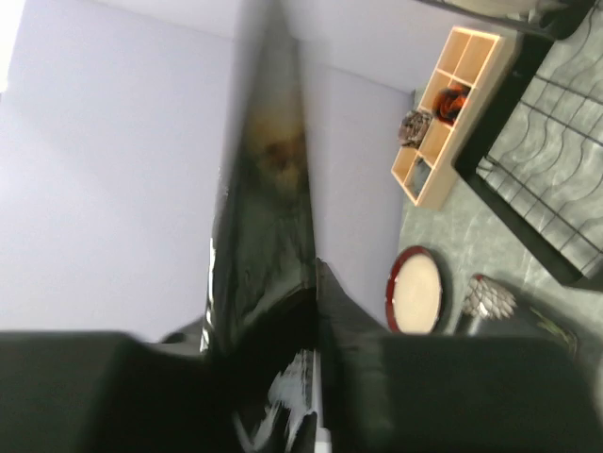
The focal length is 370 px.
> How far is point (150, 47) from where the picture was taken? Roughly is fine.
The distance between the camera and point (150, 47) comes out to 32 in.
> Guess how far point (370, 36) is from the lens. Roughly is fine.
The camera sees point (370, 36) at a depth of 30 in.
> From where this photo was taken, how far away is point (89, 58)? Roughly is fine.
The estimated depth of point (89, 58) from the camera is 30 in.
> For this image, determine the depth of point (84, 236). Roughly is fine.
In this image, the depth of point (84, 236) is roughly 29 in.
